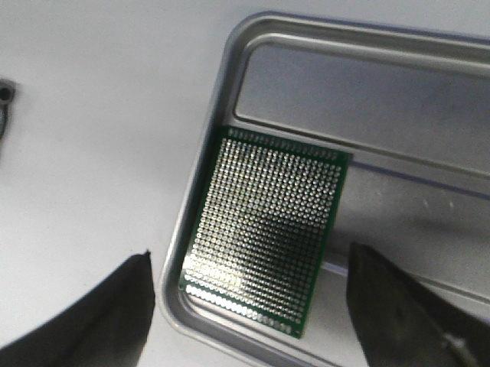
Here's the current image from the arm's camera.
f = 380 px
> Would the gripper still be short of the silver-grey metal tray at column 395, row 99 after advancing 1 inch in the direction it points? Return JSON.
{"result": true}
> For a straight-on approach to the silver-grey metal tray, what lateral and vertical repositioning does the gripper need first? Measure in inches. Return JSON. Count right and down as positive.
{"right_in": 2.4, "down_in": -1.8}
